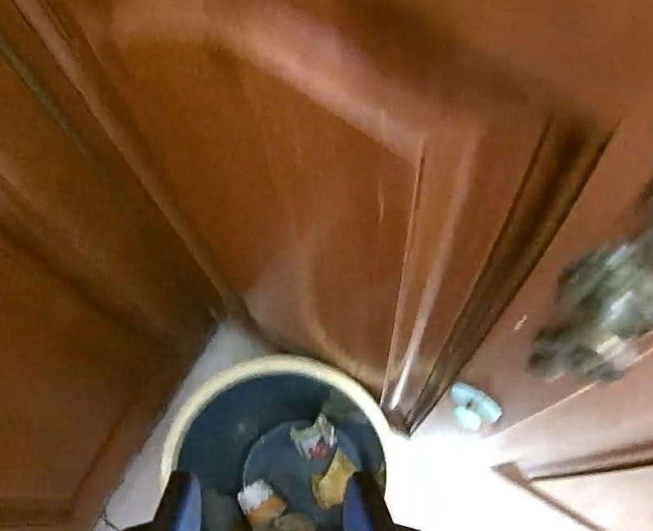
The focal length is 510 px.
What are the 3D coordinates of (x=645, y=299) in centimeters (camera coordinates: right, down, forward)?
(9.9, 0.6, 13.3)

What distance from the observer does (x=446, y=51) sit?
10.6 cm

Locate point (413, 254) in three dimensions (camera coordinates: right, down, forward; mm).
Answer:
(36, -5, 206)

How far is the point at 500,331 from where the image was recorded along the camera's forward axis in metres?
0.207

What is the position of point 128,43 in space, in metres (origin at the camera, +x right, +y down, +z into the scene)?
(-0.072, -0.088, 0.168)

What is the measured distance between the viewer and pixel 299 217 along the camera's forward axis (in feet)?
0.802

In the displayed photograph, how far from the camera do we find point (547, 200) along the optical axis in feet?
0.426

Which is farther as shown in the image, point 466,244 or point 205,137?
point 205,137

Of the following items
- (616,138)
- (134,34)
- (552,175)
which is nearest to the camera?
(616,138)

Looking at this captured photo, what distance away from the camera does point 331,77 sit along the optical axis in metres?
0.137

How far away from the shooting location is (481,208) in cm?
15.3

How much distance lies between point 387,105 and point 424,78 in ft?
0.062

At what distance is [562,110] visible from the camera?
101 millimetres

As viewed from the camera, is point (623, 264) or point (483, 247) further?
point (483, 247)

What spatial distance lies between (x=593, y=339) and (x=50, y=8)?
0.805 ft

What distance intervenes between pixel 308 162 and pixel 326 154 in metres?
0.016

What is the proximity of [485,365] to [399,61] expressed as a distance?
176 millimetres

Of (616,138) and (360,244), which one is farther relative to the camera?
(360,244)

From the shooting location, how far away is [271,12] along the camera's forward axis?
0.123m

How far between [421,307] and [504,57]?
156 mm

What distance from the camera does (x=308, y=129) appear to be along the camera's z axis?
17.0 cm

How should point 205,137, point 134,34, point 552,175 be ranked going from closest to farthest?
point 552,175 < point 134,34 < point 205,137
